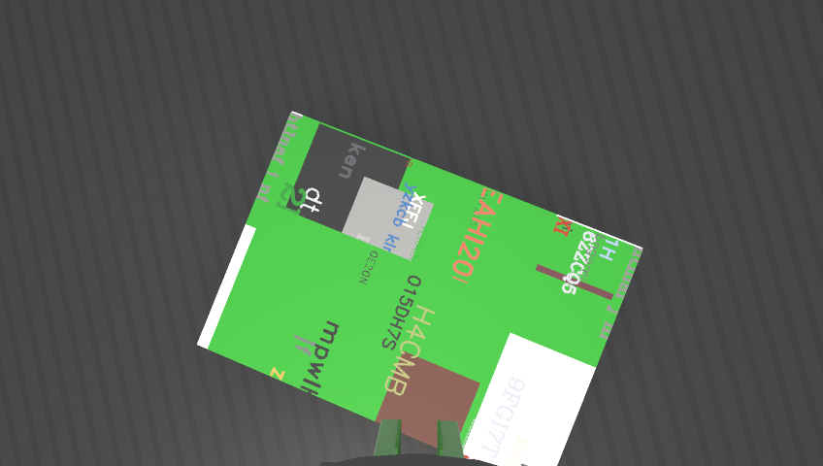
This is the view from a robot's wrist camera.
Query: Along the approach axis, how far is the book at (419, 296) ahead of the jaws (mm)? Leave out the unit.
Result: 94
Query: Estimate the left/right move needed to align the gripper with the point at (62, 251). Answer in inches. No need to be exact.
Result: left by 9
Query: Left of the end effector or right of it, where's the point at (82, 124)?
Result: left
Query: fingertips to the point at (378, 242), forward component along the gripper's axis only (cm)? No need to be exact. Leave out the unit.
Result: 10
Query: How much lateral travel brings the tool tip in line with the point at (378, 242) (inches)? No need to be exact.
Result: left by 1
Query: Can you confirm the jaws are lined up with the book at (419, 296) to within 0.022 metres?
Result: No
